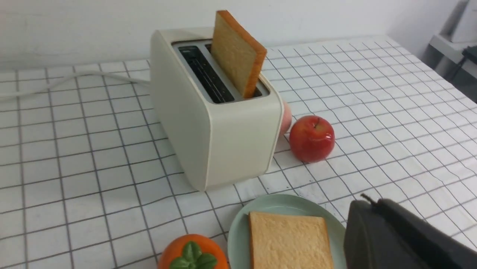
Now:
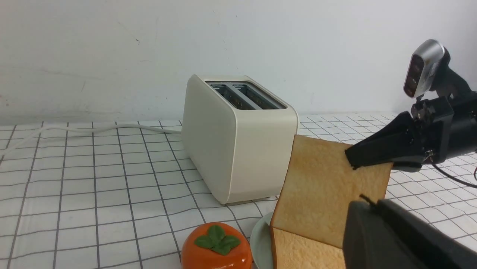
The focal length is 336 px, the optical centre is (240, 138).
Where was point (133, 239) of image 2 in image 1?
[107, 240]
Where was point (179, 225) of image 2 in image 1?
[154, 219]
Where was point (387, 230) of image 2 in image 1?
on the gripper
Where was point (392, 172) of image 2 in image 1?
[375, 130]
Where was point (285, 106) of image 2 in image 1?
[268, 89]
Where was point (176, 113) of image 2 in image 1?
[145, 51]
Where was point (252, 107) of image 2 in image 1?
[230, 95]
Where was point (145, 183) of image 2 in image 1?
[114, 162]
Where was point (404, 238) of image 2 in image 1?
on the gripper
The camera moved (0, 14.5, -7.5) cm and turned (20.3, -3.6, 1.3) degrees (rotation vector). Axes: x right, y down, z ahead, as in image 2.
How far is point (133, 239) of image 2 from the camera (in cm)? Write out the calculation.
Match in image 1: (107, 240)
Lens distortion: small
Corrected for the turn = (107, 240) rotated by (-20.3, 3.6, -1.3) degrees = (112, 392)
Shift in y = 392 - 239 = 153 px
Pixels from centre = 392 - 138 = 254 px
Depth = (focal length * move down - pixels from centre * move ahead) / shift = (336 * 14.5 - 254 * (-7.5)) / 153 = (4872 - (-1905)) / 153 = 6777 / 153 = 44.3 cm
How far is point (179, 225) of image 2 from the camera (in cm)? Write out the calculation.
Match in image 1: (154, 219)
Lens distortion: small
Corrected for the turn = (154, 219) rotated by (-20.3, 3.6, -1.3) degrees = (167, 363)
Shift in y = 363 - 225 = 138 px
Pixels from centre = 363 - 138 = 225 px
Depth = (focal length * move down - pixels from centre * move ahead) / shift = (336 * 14.5 - 225 * (-7.5)) / 138 = (4872 - (-1687.5)) / 138 = 6559.5 / 138 = 47.5 cm
